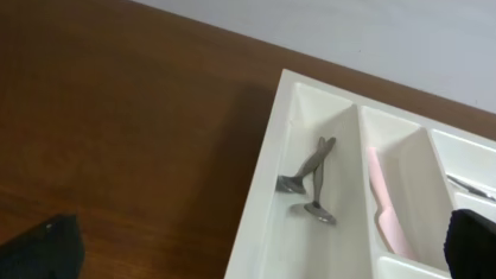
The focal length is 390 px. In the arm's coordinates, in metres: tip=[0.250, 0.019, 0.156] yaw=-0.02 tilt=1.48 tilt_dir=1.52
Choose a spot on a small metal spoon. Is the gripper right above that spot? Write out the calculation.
Small metal spoon: at (287, 183)
Where the gripper would land: below the image
Error right in the image ≈ 0.069 m
Error up in the image ≈ 0.197 m
Image right, in the arm's axes = (cos(yaw), sin(yaw)) = (cos(-0.02), sin(-0.02)) = (1.000, -0.020)
Image up, in the arm's axes = (-sin(yaw), cos(yaw)) = (0.020, 1.000)
Move = error right * image right + error up * image up = 0.069 * (1.000, -0.020) + 0.197 * (0.020, 1.000) = (0.073, 0.196) m
New position = tip + move = (0.250, 0.019) + (0.073, 0.196) = (0.323, 0.215) m
Length of the move = sqrt(0.073^2 + 0.196^2) = 0.209 m
Lined up (within 0.02 m)? 0.209 >= 0.02, so no
